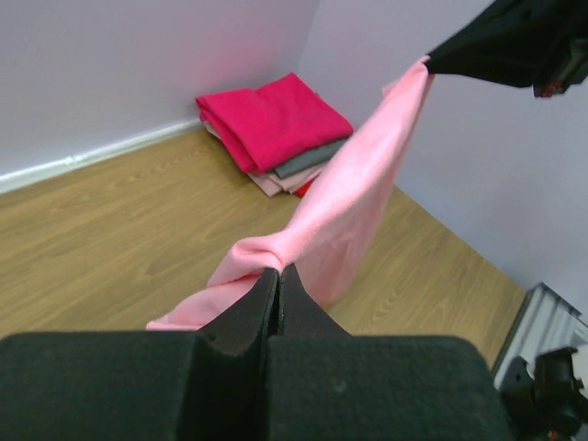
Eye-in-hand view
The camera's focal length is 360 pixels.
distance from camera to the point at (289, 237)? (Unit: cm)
About 15.5 cm
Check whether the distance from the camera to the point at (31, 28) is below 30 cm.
No
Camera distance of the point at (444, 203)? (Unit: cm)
About 80.1 cm
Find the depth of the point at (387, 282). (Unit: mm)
About 638 mm
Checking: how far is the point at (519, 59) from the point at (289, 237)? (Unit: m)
About 0.229 m
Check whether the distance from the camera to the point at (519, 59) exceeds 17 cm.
Yes
